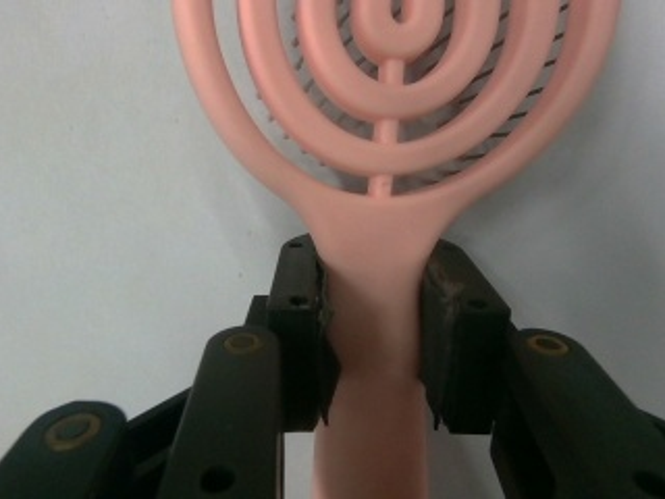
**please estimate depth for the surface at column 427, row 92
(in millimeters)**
Maybe 67mm.

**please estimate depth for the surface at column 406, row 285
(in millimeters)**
Maybe 77mm.

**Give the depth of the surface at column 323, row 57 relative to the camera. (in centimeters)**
It's 6.5cm away.

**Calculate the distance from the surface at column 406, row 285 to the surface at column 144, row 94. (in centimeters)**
It comes to 8.0cm.

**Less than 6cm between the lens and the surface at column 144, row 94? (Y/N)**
N.

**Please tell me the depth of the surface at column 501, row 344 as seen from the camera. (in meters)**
0.070m from the camera.

